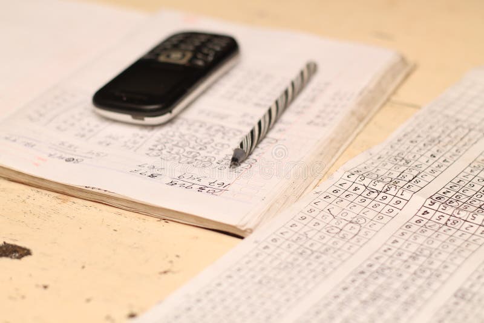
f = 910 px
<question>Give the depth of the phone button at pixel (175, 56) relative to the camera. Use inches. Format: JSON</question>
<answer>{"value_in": 22.3}</answer>
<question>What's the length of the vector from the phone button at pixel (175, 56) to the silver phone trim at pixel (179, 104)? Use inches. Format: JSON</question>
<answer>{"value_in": 1.7}</answer>
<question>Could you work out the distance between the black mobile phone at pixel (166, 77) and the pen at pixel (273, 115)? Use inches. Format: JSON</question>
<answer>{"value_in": 2.8}</answer>
